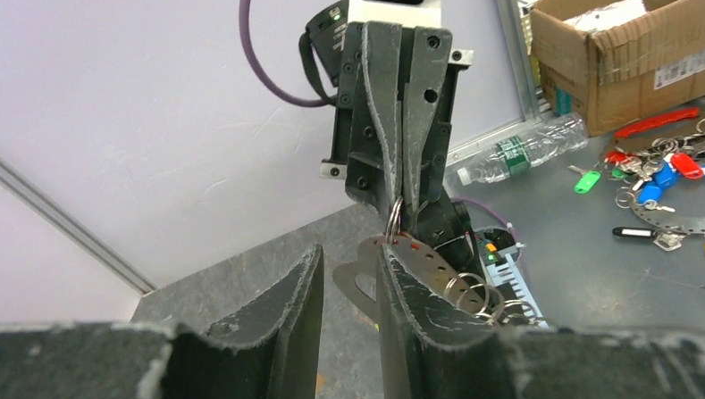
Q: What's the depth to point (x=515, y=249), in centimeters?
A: Depth: 56.8 centimeters.
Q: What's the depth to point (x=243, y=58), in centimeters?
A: Depth: 70.0 centimeters.
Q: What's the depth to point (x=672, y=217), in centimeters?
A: Depth: 49.0 centimeters.
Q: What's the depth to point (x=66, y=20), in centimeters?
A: Depth: 64.8 centimeters.
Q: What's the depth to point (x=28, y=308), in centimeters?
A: Depth: 74.4 centimeters.
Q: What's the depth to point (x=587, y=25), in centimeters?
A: Depth: 62.8 centimeters.
